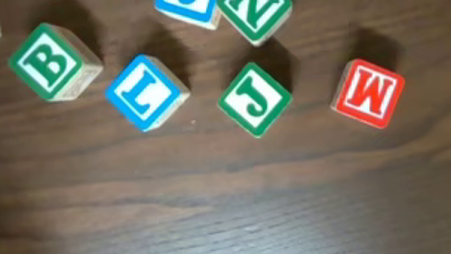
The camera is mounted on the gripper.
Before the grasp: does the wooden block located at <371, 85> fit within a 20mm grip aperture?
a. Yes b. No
b. No
